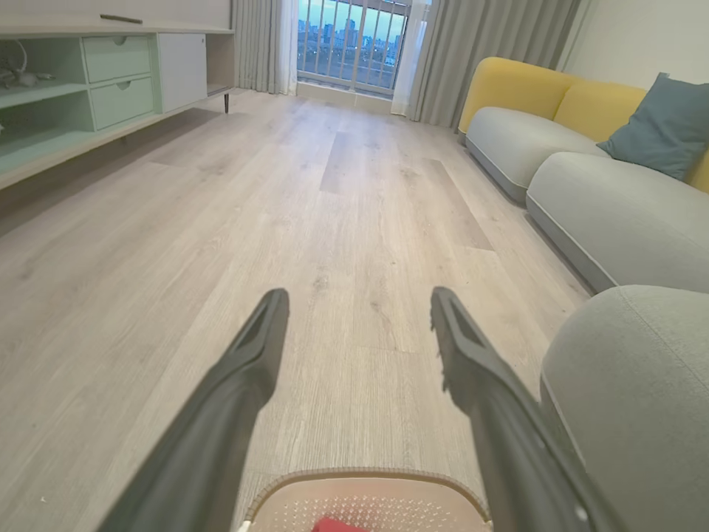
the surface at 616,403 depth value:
496 mm.
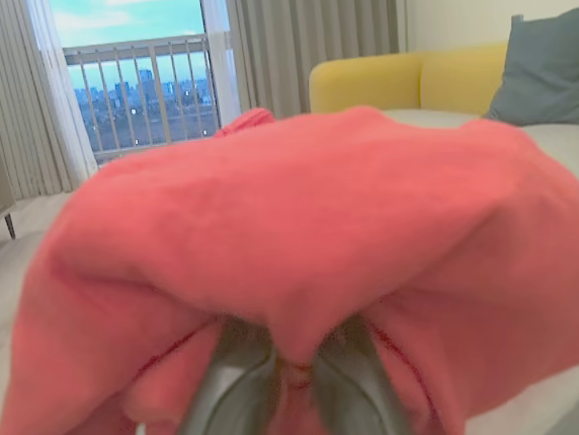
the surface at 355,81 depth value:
2943 mm.
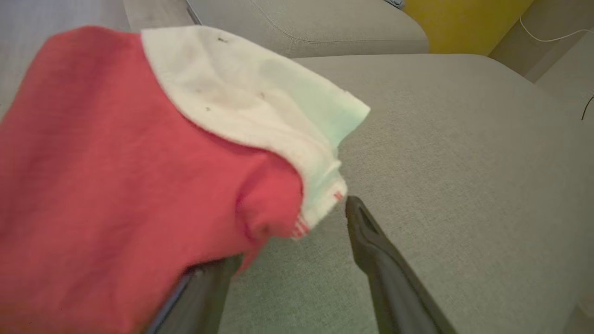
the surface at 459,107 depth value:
411 mm.
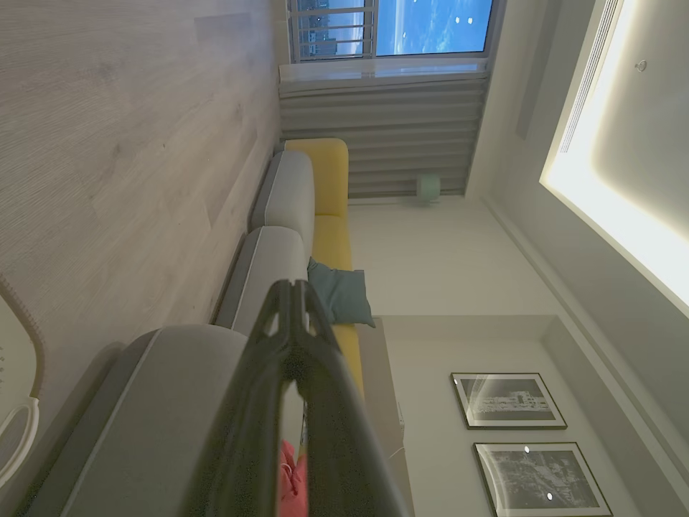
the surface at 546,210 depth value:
3491 mm.
